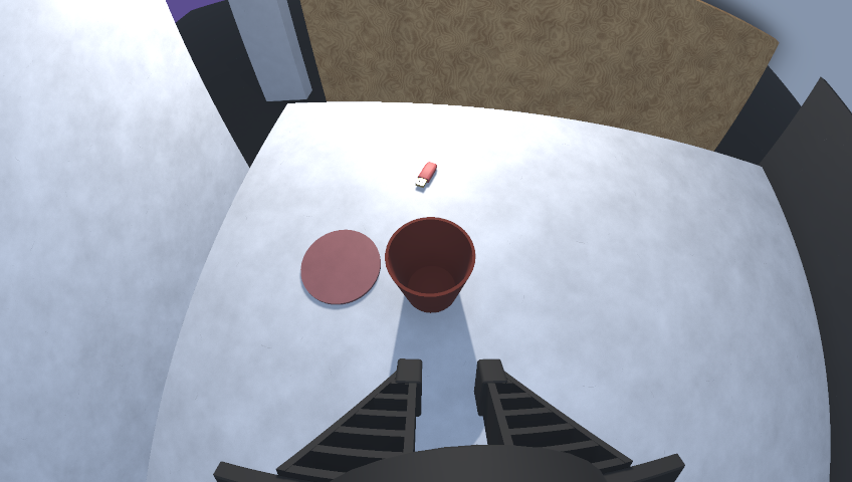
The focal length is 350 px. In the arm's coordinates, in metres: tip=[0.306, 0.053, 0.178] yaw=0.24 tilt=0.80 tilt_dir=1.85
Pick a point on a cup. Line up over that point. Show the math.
Cup: at (430, 262)
Going straight down, the gripper lands at: (441, 408)
Offset right in the image ~ -0.013 m
Offset up in the image ~ 0.162 m
Image right, in the arm's axes = (cos(yaw), sin(yaw)) = (cos(0.24), sin(0.24)) = (0.971, 0.238)
Image up, in the arm's axes = (-sin(yaw), cos(yaw)) = (-0.238, 0.971)
Move = offset right * image right + offset up * image up = -0.013 * (0.971, 0.238) + 0.162 * (-0.238, 0.971) = (-0.051, 0.154) m
Goal = tip + move = (0.306, 0.053) + (-0.051, 0.154) = (0.255, 0.207) m
Distance to move = sqrt((-0.051)**2 + 0.154**2) = 0.162 m
Lined up already (within 0.02 m)? 0.162 >= 0.02, so no
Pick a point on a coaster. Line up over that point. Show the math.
Coaster: at (341, 267)
Going straight down, the gripper lands at: (441, 408)
Offset right in the image ~ -0.119 m
Offset up in the image ~ 0.158 m
Image right, in the arm's axes = (cos(yaw), sin(yaw)) = (cos(0.24), sin(0.24)) = (0.971, 0.238)
Image up, in the arm's axes = (-sin(yaw), cos(yaw)) = (-0.238, 0.971)
Move = offset right * image right + offset up * image up = -0.119 * (0.971, 0.238) + 0.158 * (-0.238, 0.971) = (-0.153, 0.125) m
Goal = tip + move = (0.306, 0.053) + (-0.153, 0.125) = (0.153, 0.178) m
Distance to move = sqrt((-0.153)**2 + 0.125**2) = 0.198 m
Lined up already (within 0.02 m)? 0.198 >= 0.02, so no
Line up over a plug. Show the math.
Plug: at (426, 174)
Going straight down, the gripper lands at: (441, 408)
Offset right in the image ~ -0.019 m
Offset up in the image ~ 0.297 m
Image right, in the arm's axes = (cos(yaw), sin(yaw)) = (cos(0.24), sin(0.24)) = (0.971, 0.238)
Image up, in the arm's axes = (-sin(yaw), cos(yaw)) = (-0.238, 0.971)
Move = offset right * image right + offset up * image up = -0.019 * (0.971, 0.238) + 0.297 * (-0.238, 0.971) = (-0.089, 0.284) m
Goal = tip + move = (0.306, 0.053) + (-0.089, 0.284) = (0.217, 0.337) m
Distance to move = sqrt((-0.089)**2 + 0.284**2) = 0.298 m
Lined up already (within 0.02 m)? 0.298 >= 0.02, so no
